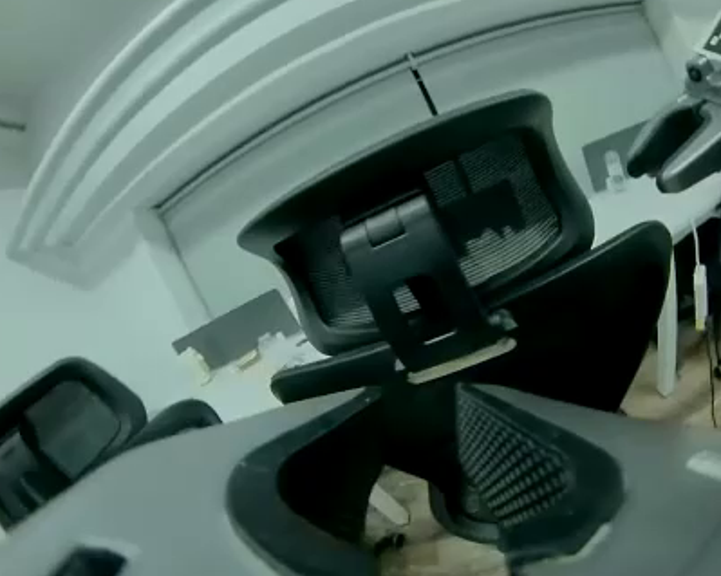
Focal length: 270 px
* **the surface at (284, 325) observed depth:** 51 inches
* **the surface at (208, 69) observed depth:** 38 inches
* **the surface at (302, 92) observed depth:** 45 inches
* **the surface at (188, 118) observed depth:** 44 inches
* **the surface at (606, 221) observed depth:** 27 inches
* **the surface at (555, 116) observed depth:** 42 inches
